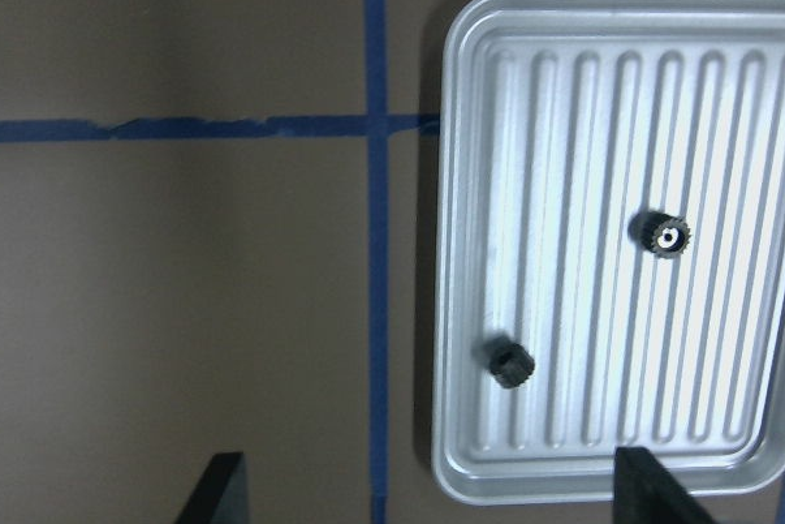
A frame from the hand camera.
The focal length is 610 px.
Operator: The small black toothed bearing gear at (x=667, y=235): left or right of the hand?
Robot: Right
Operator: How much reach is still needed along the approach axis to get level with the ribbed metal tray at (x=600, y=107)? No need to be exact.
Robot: 6 in
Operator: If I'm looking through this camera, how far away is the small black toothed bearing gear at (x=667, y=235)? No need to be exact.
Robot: 12 in
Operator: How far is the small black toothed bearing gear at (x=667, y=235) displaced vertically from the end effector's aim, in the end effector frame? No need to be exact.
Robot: Up by 2 in
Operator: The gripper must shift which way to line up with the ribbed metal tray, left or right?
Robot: Right
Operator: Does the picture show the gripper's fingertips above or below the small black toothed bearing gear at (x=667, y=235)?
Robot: Below
